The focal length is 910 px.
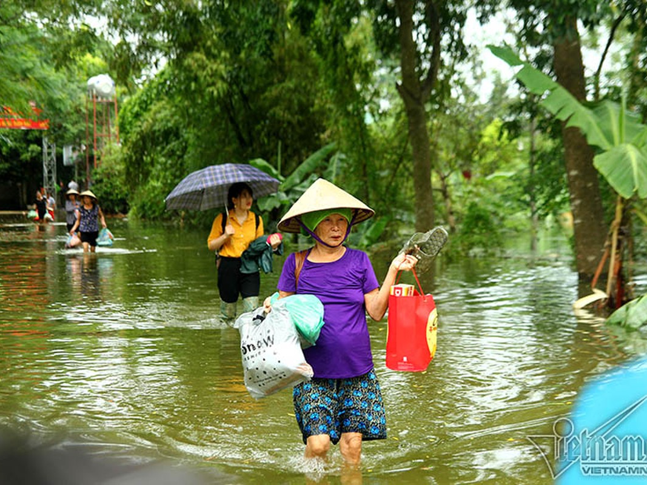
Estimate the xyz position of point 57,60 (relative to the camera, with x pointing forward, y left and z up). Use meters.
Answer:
(22.84, 6.69, 4.57)

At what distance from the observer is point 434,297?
13.2 meters

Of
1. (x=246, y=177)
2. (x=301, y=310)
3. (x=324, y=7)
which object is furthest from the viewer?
(x=324, y=7)

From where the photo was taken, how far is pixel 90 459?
17.6ft

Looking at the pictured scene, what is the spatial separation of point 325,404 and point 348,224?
966 mm

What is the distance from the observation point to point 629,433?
272 cm

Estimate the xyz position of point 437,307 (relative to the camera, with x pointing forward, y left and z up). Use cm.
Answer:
(1196, -151, -86)

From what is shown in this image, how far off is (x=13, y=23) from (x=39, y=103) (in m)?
4.56

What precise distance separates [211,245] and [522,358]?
3174 mm

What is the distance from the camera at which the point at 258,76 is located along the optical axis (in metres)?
27.5

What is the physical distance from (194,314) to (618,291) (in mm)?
5244

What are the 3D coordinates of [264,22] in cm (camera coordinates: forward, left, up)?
(1640, 106, 398)

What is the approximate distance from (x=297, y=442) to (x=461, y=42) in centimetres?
1466

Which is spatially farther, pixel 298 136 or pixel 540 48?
pixel 298 136

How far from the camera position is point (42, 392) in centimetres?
705

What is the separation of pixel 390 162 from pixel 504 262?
5.00 metres

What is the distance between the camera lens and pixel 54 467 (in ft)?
17.0

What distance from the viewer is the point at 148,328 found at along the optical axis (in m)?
10.4

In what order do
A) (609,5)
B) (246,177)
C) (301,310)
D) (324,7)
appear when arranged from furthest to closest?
(324,7) > (609,5) > (246,177) > (301,310)

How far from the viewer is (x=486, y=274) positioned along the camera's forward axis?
17304mm

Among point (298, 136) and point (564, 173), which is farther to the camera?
point (298, 136)

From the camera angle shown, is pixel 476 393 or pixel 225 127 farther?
pixel 225 127

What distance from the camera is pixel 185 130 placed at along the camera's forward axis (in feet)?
111
